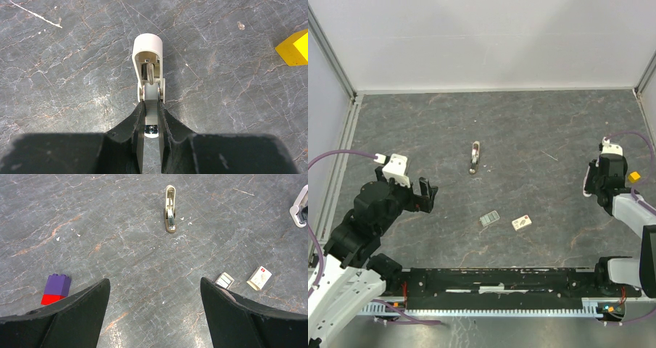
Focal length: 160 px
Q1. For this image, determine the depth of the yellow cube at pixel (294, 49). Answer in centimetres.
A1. 15 centimeters

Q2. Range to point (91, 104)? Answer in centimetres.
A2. 18 centimeters

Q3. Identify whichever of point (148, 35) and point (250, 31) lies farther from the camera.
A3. point (250, 31)

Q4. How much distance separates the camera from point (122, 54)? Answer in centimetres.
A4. 18 centimeters

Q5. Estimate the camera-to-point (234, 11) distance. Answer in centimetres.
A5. 17 centimeters

